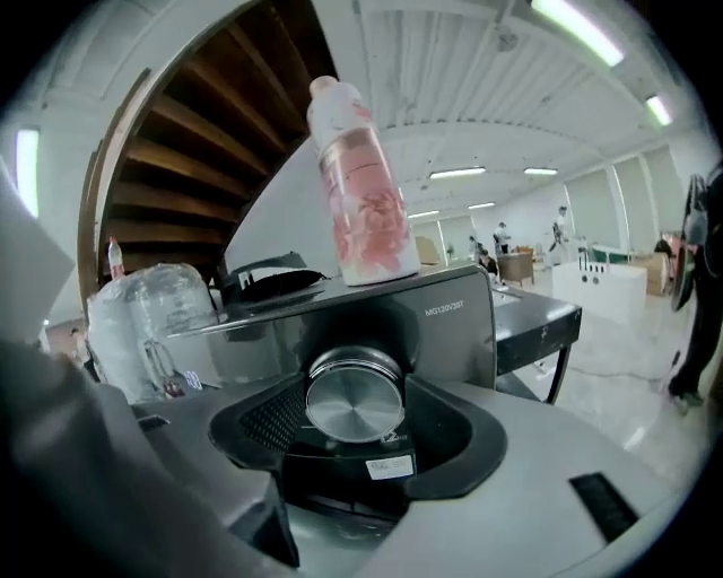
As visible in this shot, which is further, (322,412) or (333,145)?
(333,145)

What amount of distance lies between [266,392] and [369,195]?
0.125 m

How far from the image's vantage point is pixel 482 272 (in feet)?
0.317

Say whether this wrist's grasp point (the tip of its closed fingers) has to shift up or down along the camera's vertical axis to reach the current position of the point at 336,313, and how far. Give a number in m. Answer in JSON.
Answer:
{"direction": "up", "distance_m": 0.037}

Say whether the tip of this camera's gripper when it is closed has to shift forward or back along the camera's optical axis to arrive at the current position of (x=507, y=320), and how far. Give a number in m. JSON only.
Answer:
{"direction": "forward", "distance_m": 0.454}

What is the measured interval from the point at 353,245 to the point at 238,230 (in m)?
1.957

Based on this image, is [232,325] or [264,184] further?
[264,184]

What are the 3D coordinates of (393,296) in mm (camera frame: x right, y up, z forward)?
(20, -4, 101)

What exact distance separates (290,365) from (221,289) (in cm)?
135.9

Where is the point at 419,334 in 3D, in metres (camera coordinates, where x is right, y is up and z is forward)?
(0.038, -0.029, 0.103)

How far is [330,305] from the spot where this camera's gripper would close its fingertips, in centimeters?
4.5

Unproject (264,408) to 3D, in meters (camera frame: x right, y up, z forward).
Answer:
(-0.040, -0.050, 0.058)

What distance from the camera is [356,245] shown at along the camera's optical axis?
0.115m

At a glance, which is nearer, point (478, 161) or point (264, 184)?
point (264, 184)

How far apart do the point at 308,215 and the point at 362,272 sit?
1582 mm

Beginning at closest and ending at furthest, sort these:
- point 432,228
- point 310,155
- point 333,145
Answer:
1. point 333,145
2. point 310,155
3. point 432,228

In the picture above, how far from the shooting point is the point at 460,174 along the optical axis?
2.662 metres

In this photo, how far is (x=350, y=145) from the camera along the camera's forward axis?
102 millimetres

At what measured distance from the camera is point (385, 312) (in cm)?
10.3

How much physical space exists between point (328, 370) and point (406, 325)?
0.053 m

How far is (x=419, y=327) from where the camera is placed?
0.336 feet

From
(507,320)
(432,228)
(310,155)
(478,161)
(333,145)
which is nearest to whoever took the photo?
(333,145)

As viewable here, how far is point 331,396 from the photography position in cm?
8.5

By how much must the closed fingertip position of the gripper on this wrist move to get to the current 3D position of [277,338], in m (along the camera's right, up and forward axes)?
(-0.053, 0.017, 0.009)

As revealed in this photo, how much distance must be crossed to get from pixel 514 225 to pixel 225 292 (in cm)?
717.1

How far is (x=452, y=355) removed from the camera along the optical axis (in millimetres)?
103

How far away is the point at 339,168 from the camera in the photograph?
10.7 centimetres
